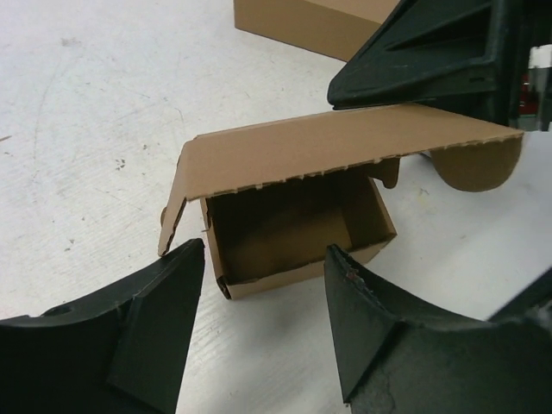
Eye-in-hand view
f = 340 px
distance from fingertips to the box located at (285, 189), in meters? 0.146
